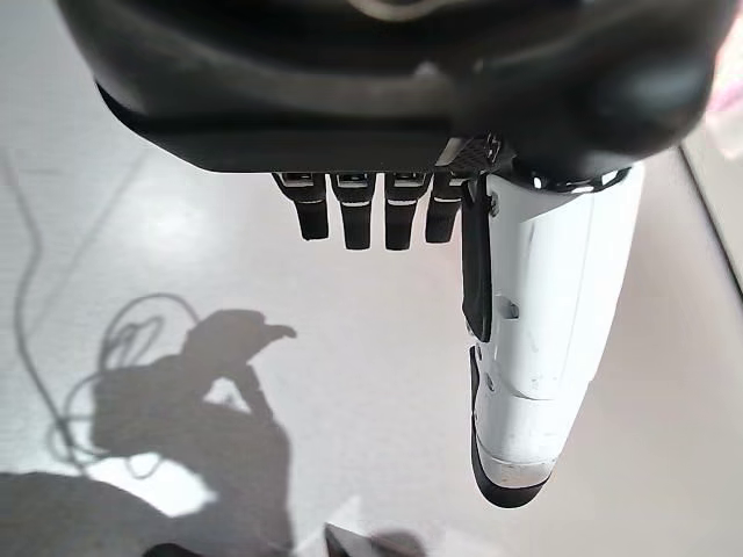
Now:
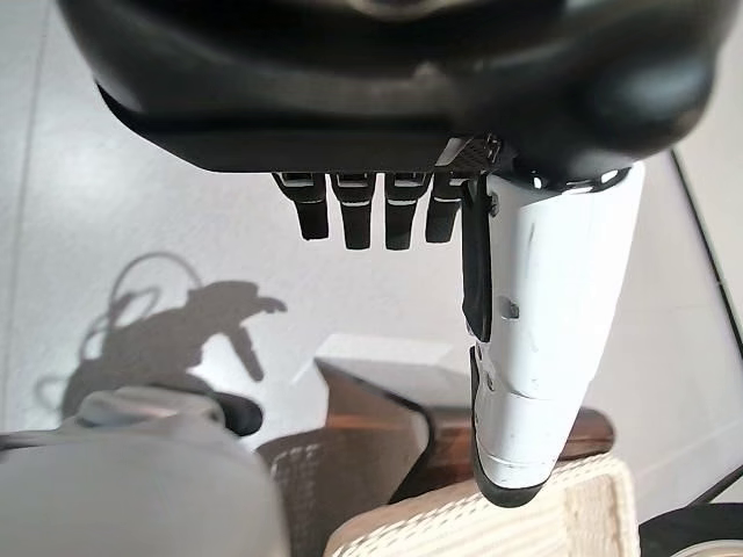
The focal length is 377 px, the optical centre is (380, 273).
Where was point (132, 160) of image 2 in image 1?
[222, 266]
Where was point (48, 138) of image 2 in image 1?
[154, 230]
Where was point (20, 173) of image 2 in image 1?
[115, 256]
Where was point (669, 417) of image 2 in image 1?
out of view
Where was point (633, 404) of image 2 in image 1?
out of view
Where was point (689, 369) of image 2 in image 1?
out of view
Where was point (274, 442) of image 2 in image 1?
out of view
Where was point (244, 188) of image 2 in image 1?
[317, 315]
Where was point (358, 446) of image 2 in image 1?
out of view
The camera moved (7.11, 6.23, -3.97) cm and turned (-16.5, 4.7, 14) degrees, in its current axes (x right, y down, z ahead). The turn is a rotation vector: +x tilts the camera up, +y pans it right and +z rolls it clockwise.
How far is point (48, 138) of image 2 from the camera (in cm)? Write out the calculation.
Match in image 1: (154, 230)
Lens distortion: small
With the camera's turn undone = (154, 230) rotated by (16.5, -4.7, -14) degrees = (77, 177)
Disparity in y = 177 - 138 = 39 px
Pixels from centre = 177 - 273 = -96 px
Depth = (focal length * move down - pixels from centre * move ahead) / disparity = (377 * 6.23 - (-96) * (-3.97)) / 39 = (2348.71 - 381.12) / 39 = 1967.59 / 39 = 50.5 cm
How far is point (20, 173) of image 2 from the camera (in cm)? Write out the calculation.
Match in image 1: (115, 256)
Lens distortion: small
With the camera's turn undone = (115, 256) rotated by (16.5, -4.7, -14) degrees = (47, 216)
Disparity in y = 216 - 173 = 43 px
Pixels from centre = 216 - 273 = -57 px
Depth = (focal length * move down - pixels from centre * move ahead) / disparity = (377 * 6.23 - (-57) * (-3.97)) / 43 = (2348.71 - 226.29) / 43 = 2122.42 / 43 = 49.4 cm
